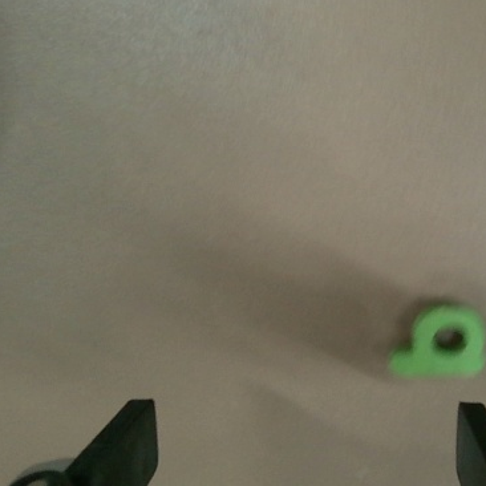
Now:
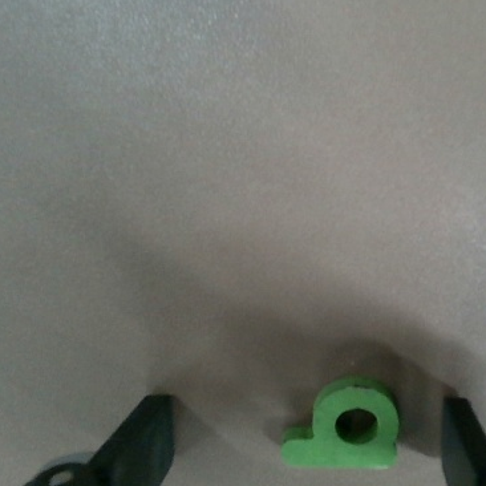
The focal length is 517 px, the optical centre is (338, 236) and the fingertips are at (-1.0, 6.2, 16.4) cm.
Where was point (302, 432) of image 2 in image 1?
[404, 349]
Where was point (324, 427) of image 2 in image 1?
[423, 344]
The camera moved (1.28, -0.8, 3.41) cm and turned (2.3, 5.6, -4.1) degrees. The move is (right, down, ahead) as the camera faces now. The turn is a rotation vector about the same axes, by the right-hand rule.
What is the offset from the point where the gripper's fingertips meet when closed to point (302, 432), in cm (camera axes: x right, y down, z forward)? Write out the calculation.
Same point in image 1: (404, 349)
Lens distortion: small
Corrected for the turn = (404, 349) rotated by (-2.3, -5.6, 4.1) degrees = (345, 373)
Parallax in y = 373 − 432 = -59 px
Pixels from centre = 373 − 236 = 137 px
Depth = (focal length × move down − pixels from centre × move ahead) / parallax = (517 × (-0.8) − 137 × 3.41) / (-59) = (-413.6 − 467.17) / (-59) = -880.77 / (-59) = 14.9 cm
Right of the camera = (x − centre x) × depth / focal length = (302 − 338) × 14.9 / 517 = -1.0 cm
Down from the camera = (y − centre y) × depth / focal length = (432 − 236) × 14.9 / 517 = 5.6 cm
From the fingertips = (right, down, depth) − fingertips = (-1.0, 5.6, 14.9) − (-1.0, 6.2, 16.4) = (0.0, -0.6, -1.5) cm
Between the fingers? yes
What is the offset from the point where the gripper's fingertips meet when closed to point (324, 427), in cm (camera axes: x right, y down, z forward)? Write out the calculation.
Same point in image 1: (423, 344)
Lens distortion: small
Corrected for the turn = (423, 344) rotated by (-2.3, -5.6, 4.1) degrees = (364, 369)
Parallax in y = 369 − 427 = -58 px
Pixels from centre = 369 − 236 = 133 px
Depth = (focal length × move down − pixels from centre × move ahead) / parallax = (517 × (-0.8) − 133 × 3.41) / (-58) = (-413.6 − 453.53) / (-58) = -867.13 / (-58) = 15.0 cm
Right of the camera = (x − centre x) × depth / focal length = (324 − 338) × 15.0 / 517 = -0.4 cm
Down from the camera = (y − centre y) × depth / focal length = (427 − 236) × 15.0 / 517 = 5.5 cm
From the fingertips = (right, down, depth) − fingertips = (-0.4, 5.5, 15.0) − (-1.0, 6.2, 16.4) = (0.6, -0.7, -1.4) cm
Between the fingers? yes
